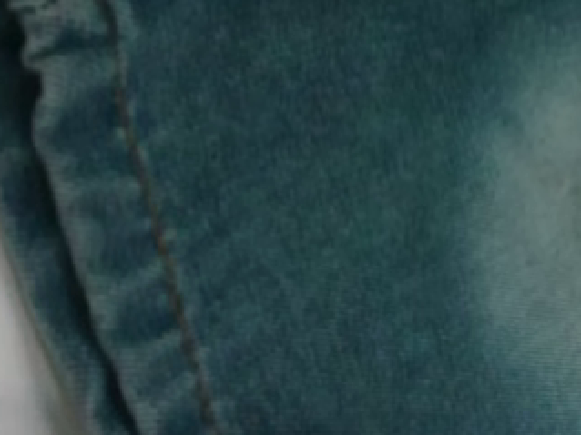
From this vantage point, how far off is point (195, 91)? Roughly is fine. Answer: 19 centimetres
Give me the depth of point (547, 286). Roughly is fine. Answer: 25 centimetres
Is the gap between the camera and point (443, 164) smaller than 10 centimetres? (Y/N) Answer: N
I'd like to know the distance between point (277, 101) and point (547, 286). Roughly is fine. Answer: 8 centimetres
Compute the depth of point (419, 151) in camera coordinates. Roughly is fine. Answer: 22 centimetres
